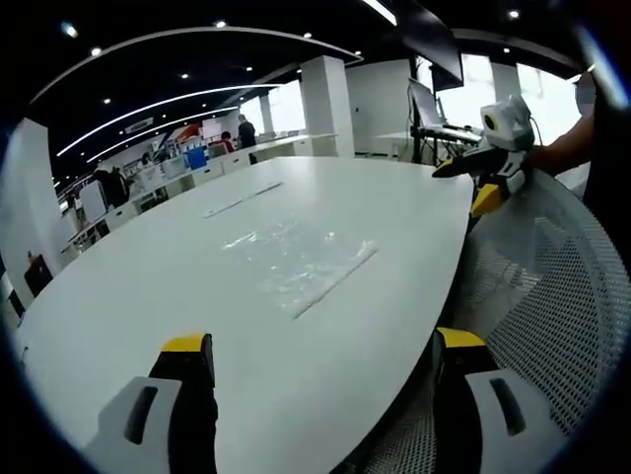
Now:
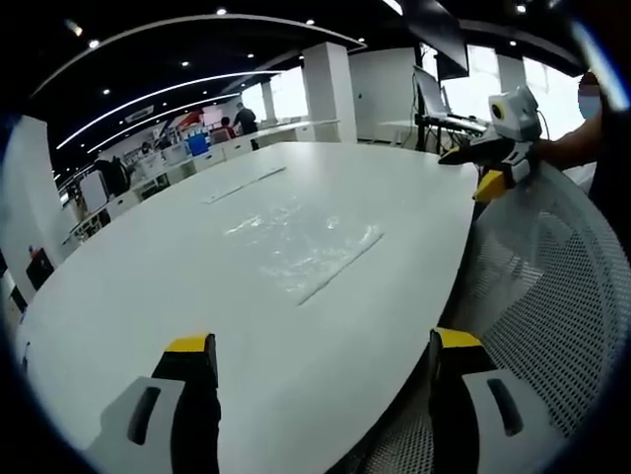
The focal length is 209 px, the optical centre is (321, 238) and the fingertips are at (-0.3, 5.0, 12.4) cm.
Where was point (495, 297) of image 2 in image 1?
[491, 306]
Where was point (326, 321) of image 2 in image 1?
[321, 334]
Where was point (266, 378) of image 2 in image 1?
[263, 387]
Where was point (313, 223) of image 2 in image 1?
[309, 239]
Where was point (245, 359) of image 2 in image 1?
[241, 369]
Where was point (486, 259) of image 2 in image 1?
[482, 269]
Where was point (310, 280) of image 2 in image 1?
[306, 294]
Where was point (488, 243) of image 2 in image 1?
[484, 253]
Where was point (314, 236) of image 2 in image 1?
[310, 251]
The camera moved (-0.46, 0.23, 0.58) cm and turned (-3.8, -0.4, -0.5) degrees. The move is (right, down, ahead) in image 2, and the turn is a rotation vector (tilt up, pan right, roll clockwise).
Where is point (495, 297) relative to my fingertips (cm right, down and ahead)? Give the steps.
In image 1: (491, 306)
Lens distortion: too large to triangulate
Depth by eye: about 15.9 cm
Right of the camera: about 18.8 cm
Down from the camera: about 6.4 cm
From the fingertips = (right, down, depth) - fingertips = (18.8, 6.4, 15.9) - (-0.3, 5.0, 12.4) = (19.1, 1.4, 3.5) cm
Would the fingertips close on that exact spot? no
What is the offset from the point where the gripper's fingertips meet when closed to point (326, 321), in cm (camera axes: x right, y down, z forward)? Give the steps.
In image 1: (321, 334)
Lens distortion: small
Without the rotation = (321, 334) rotated by (3.8, 0.4, 0.5) degrees = (322, 318)
Parallax in x = 322 - 326 = -4 px, too small to triangulate
Depth by eye: about 20.1 cm
Right of the camera: about 0.6 cm
Down from the camera: about 8.4 cm
From the fingertips = (right, down, depth) - fingertips = (0.6, 8.4, 20.1) - (-0.3, 5.0, 12.4) = (0.9, 3.4, 7.7) cm
Would the fingertips close on that exact spot? no
